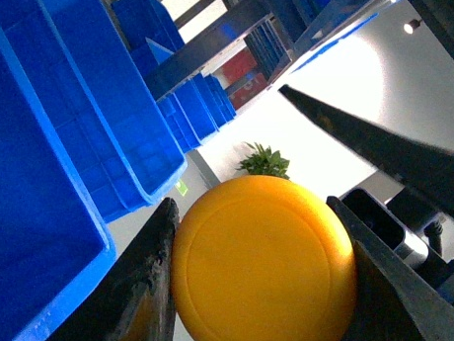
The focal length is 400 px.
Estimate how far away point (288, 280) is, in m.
0.076
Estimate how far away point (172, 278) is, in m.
0.080
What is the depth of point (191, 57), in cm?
89.5
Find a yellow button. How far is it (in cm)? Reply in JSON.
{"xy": [264, 271], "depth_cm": 7.7}
